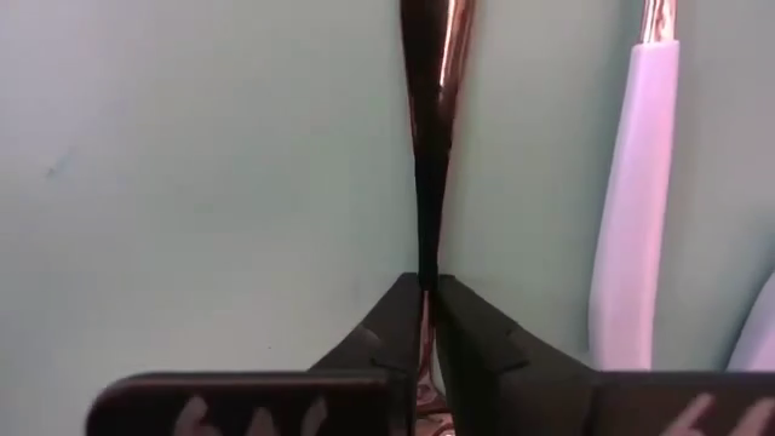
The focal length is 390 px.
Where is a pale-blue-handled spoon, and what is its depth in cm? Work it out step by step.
Pixel: (630, 207)
Edges: (608, 181), (667, 187)
Span in the image = √((667 - 608)² + (187 - 181)²) = 59 px
True span ≈ 1.2 cm
Distance from the camera = focal length · true span / span in the image = 390 · 1.2 / 59 = 7.9 cm
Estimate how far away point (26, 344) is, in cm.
11.1
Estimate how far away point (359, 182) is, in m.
0.089
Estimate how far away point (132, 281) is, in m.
0.102
